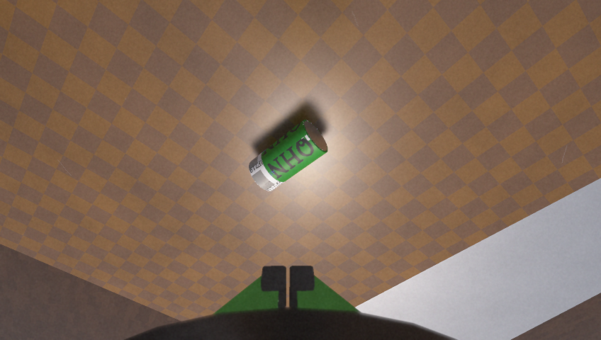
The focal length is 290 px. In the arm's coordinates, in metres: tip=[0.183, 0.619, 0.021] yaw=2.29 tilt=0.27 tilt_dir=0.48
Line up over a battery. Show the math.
Battery: pixel (288, 155)
Going straight down, the gripper lands at: (299, 125)
Gap right in the picture ≈ -0.007 m
Gap up in the picture ≈ -0.017 m
Picture right, in the arm's axes = (cos(yaw), sin(yaw)) = (cos(2.29), sin(2.29)) = (-0.659, 0.752)
Picture up, in the arm's axes = (-sin(yaw), cos(yaw)) = (-0.752, -0.659)
Move = gap right * picture right + gap up * picture up = -0.007 * (-0.659, 0.752) + (-0.017) * (-0.752, -0.659) = (0.017, 0.006) m
New position = tip + move = (0.183, 0.619) + (0.017, 0.006) = (0.200, 0.625) m
Distance to move = sqrt(0.017^2 + 0.006^2) = 0.018 m
Already lined up (within 0.02 m)? 0.018 < 0.02, so yes
